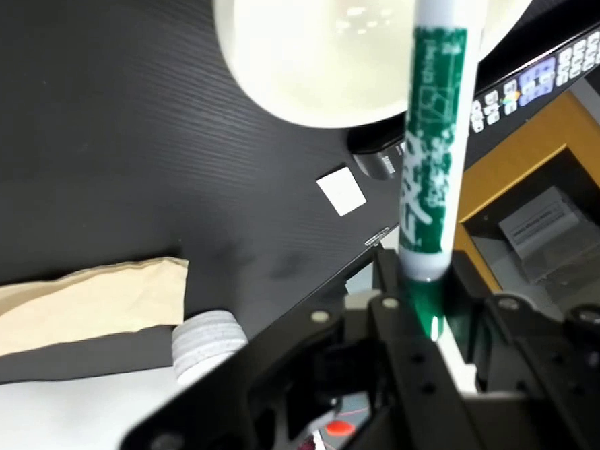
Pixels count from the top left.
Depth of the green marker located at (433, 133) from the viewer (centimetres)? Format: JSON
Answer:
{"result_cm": 12.6}
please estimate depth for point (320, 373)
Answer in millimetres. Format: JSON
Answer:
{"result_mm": 117}
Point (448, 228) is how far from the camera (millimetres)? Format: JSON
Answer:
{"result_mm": 141}
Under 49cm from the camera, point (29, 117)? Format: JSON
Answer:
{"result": true}
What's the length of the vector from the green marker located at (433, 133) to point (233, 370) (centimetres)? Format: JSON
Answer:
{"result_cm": 7.6}
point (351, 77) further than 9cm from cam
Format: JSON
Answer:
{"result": true}
